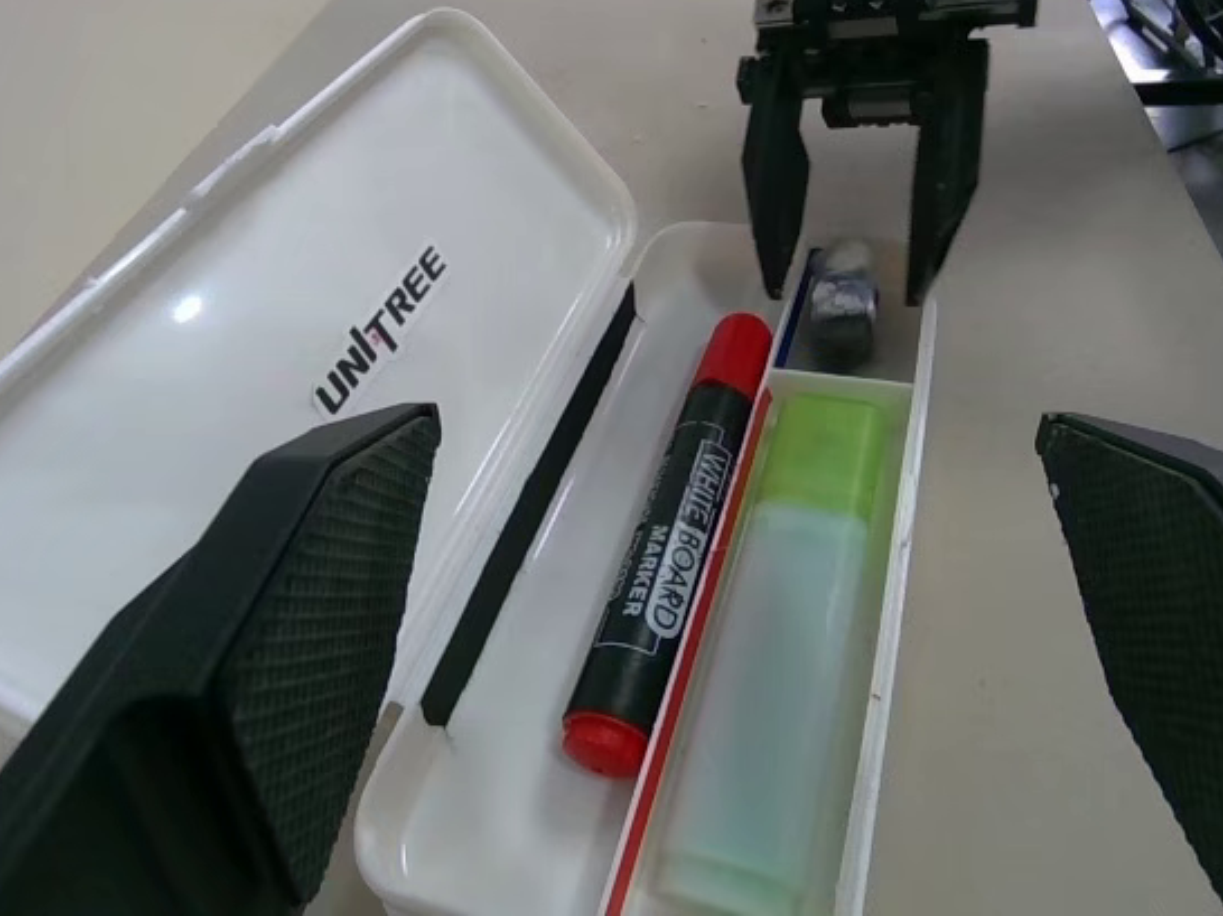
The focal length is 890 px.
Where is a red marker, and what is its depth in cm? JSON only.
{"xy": [666, 516], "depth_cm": 19.7}
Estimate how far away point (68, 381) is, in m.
0.138
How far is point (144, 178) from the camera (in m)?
0.383
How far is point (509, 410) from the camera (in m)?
0.207
